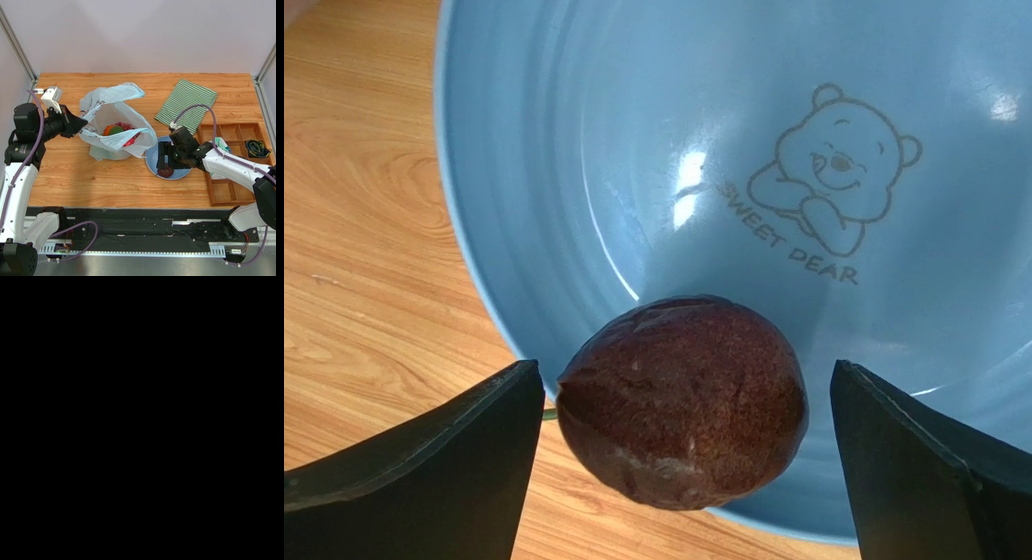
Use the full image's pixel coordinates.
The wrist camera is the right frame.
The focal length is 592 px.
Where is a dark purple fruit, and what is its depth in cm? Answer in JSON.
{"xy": [687, 426], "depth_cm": 13.1}
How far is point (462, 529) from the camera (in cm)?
9.8
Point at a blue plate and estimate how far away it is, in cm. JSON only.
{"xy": [1002, 297], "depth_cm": 14.7}
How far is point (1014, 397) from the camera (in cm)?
15.0
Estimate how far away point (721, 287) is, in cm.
17.2
